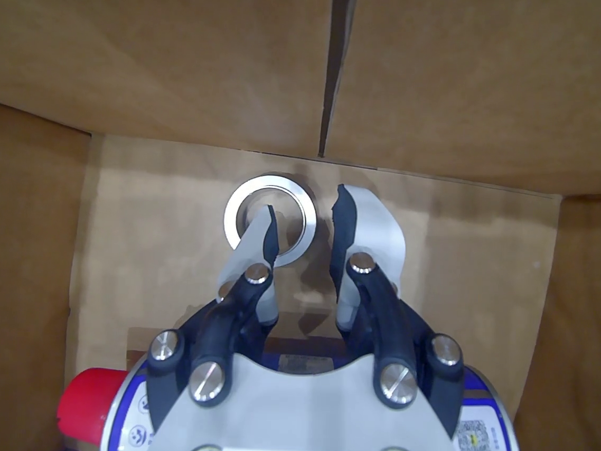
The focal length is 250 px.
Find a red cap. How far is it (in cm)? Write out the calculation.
Location: (85, 403)
Opposite edges: (73, 438), (100, 368)
Size in pixels = √((100 - 73)² + (438 - 368)²) = 75 px
Actual size ≈ 3.2 cm
Distance from the camera = focal length · actual size / size in pixels = 250 · 3.2 / 75 = 10.7 cm
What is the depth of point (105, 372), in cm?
12.1
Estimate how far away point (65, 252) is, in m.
0.14
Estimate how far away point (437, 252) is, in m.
0.14
